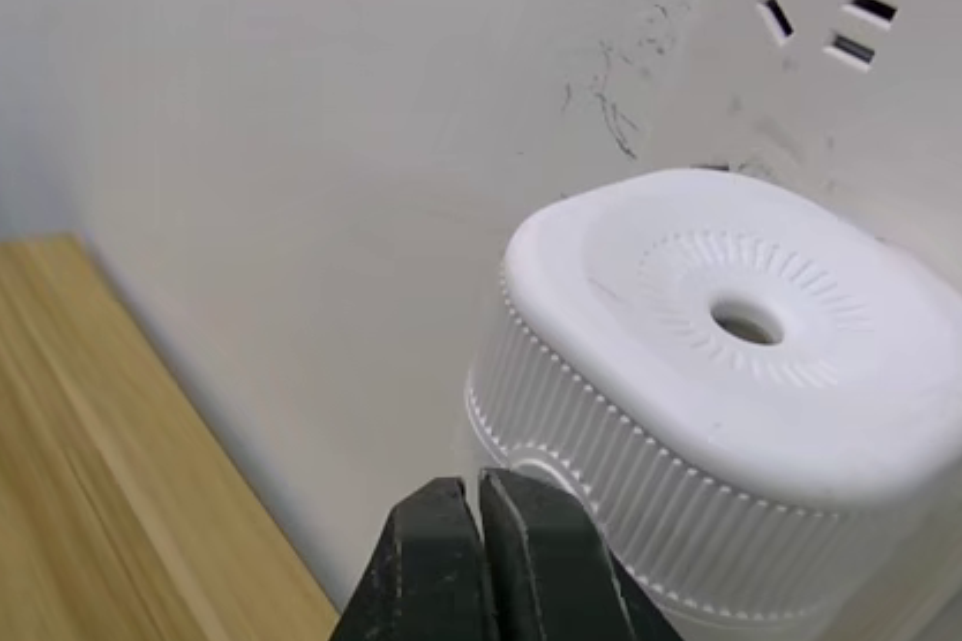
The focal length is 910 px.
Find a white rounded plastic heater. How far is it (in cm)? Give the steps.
Position in the image: (739, 376)
Edges: (537, 213), (899, 538)
Apparent span = sqrt((899 - 537)**2 + (538 - 213)**2) = 486 px
True span ~ 5.3 cm
Depth = focal length * true span / apparent span = 910 * 5.3 / 486 = 9.9 cm
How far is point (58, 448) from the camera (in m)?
0.41
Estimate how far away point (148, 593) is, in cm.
35.0
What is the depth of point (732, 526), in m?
0.09
